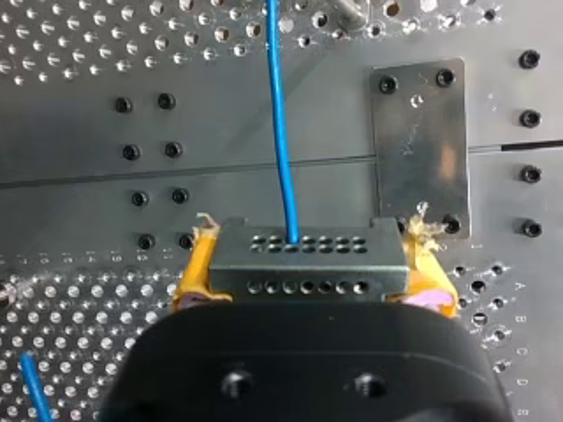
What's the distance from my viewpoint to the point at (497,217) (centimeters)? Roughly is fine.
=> 30
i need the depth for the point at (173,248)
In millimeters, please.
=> 361
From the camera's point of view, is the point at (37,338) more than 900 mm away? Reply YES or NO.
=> NO
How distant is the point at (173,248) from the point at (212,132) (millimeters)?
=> 84
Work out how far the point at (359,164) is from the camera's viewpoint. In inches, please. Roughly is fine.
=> 12
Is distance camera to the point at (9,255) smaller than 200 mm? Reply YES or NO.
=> NO
